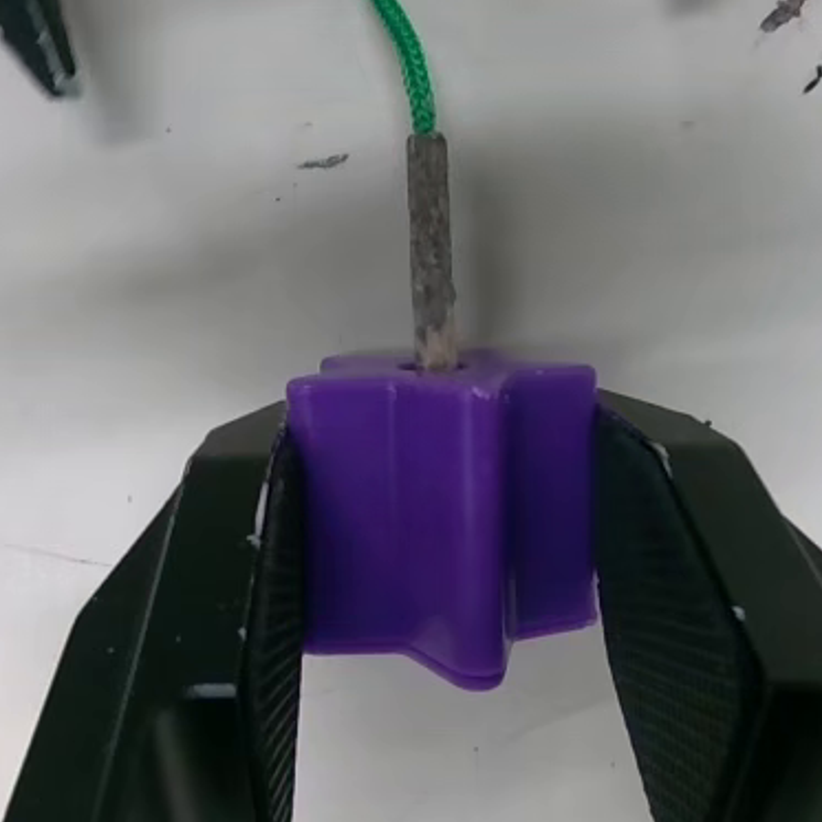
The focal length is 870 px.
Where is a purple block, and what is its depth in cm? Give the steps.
Position in the image: (448, 483)
Edge pixels: (440, 375), (440, 675)
Span in the image = 675 − 375 = 300 px
Actual span ≈ 2.9 cm
Distance = focal length × actual span ÷ span in the image = 870 × 2.9 ÷ 300 = 8.4 cm
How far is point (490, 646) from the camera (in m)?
0.08
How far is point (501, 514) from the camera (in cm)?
8.2
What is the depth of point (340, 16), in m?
0.11
